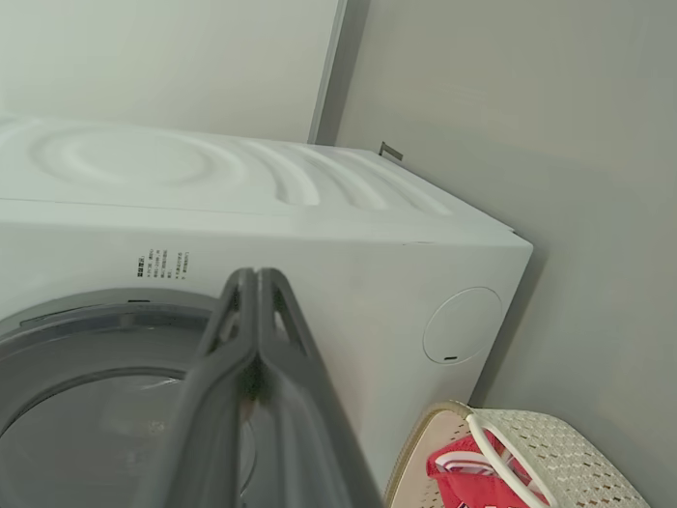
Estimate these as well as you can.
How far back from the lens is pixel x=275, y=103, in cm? ~94.2 cm
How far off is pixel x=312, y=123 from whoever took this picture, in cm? ~98.5 cm
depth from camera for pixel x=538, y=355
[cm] ~58.2 cm
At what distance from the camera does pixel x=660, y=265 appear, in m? ~0.490 m
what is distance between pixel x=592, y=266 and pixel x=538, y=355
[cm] ~11.5 cm
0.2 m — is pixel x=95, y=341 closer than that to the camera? No
